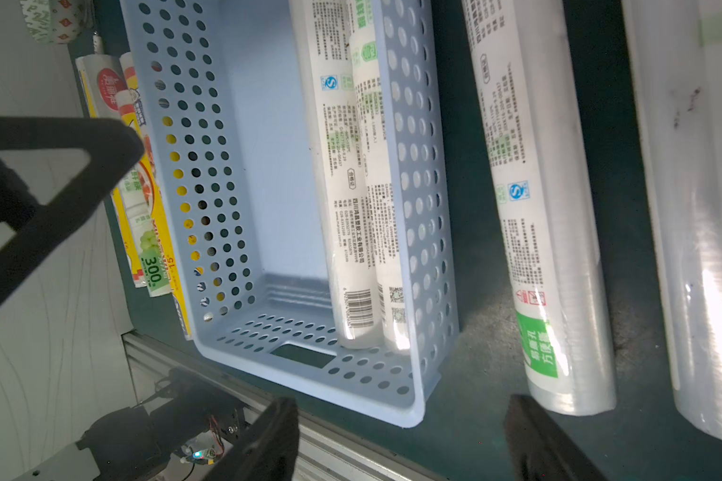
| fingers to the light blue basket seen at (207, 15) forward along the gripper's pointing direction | 30 centimeters |
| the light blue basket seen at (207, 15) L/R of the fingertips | left |
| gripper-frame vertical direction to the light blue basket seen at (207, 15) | up |
